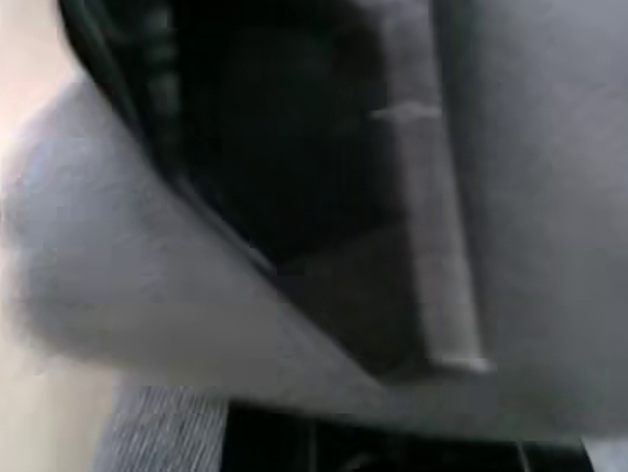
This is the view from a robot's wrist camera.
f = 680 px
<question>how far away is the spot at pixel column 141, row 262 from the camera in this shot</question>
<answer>The camera is separated from the spot at pixel column 141, row 262 by 0.059 meters.</answer>
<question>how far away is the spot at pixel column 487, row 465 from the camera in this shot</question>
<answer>The camera is separated from the spot at pixel column 487, row 465 by 0.062 meters.</answer>
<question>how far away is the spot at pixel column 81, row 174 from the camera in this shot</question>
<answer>The camera is separated from the spot at pixel column 81, row 174 by 0.059 meters.</answer>
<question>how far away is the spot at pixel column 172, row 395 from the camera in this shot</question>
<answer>The camera is separated from the spot at pixel column 172, row 395 by 0.069 meters.</answer>
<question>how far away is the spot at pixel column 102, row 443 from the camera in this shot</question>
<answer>The camera is separated from the spot at pixel column 102, row 443 by 0.073 meters.</answer>
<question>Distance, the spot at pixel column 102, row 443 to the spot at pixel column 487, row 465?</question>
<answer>The distance separating the spot at pixel column 102, row 443 and the spot at pixel column 487, row 465 is roughly 0.039 meters.</answer>
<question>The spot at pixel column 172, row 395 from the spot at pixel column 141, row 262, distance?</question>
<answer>The distance from the spot at pixel column 172, row 395 to the spot at pixel column 141, row 262 is 0.017 meters.</answer>
